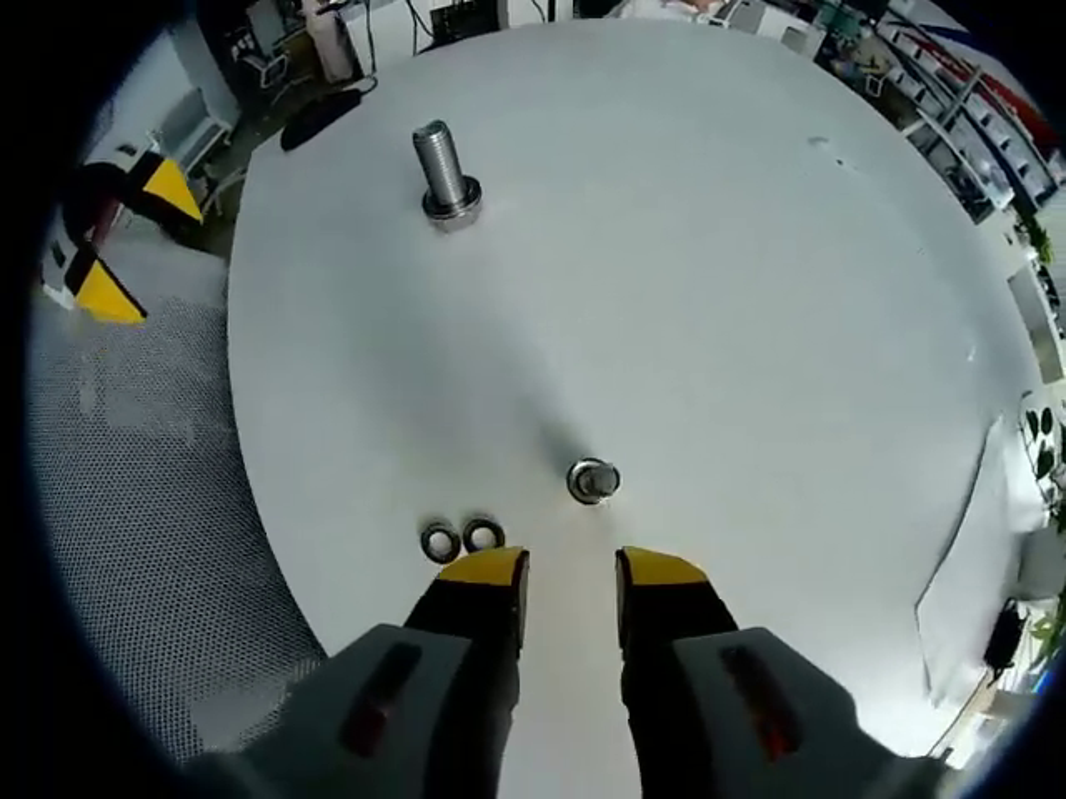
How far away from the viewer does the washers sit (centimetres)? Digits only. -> 14
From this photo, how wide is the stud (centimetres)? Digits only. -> 2
